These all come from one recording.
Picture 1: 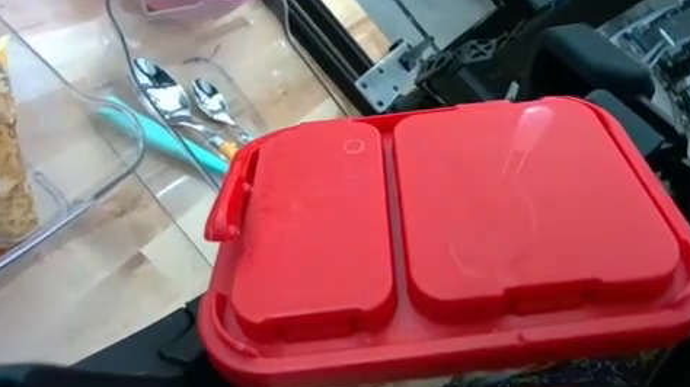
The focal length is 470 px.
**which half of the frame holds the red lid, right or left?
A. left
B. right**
B

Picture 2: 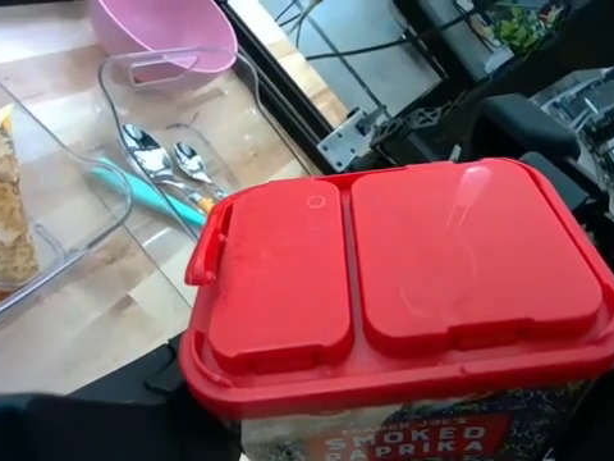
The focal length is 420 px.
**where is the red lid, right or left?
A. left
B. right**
B

